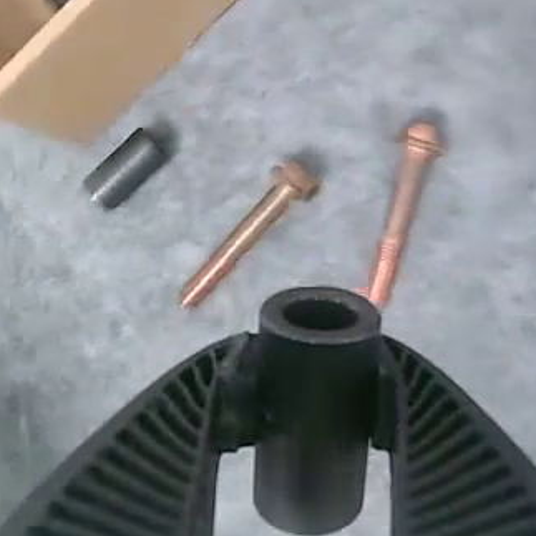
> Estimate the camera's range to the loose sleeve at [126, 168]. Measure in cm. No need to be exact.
Roughly 31 centimetres from the viewpoint.
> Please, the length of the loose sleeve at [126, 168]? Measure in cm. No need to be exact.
I'd put the loose sleeve at [126, 168] at 4 centimetres.
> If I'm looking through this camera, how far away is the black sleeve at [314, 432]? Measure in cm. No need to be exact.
12 centimetres.
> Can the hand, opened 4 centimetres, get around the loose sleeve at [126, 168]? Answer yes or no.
Yes.
